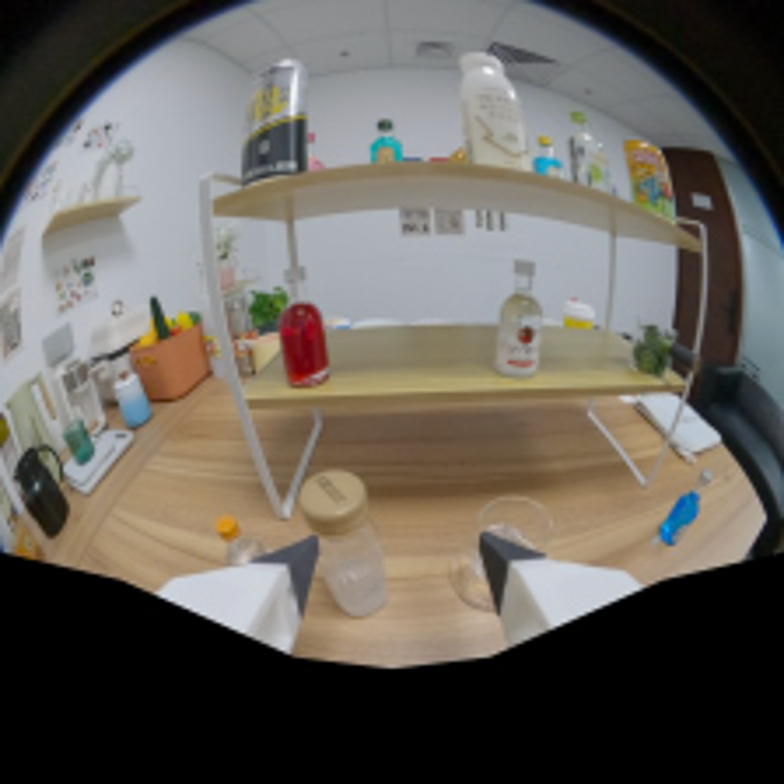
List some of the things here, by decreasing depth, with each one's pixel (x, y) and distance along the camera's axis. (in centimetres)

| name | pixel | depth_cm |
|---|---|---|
| small green potted plant | [267, 309] | 130.7 |
| orange storage basket | [176, 365] | 57.3 |
| wooden two-tier shelf | [414, 365] | 28.2 |
| clear glass bottle | [386, 148] | 24.4 |
| red liquid bottle | [302, 341] | 23.5 |
| clear wine glass | [526, 523] | 22.9 |
| clear glass bottle | [519, 330] | 22.6 |
| clear glass bottle | [243, 551] | 20.0 |
| clear glass bottle | [334, 505] | 15.2 |

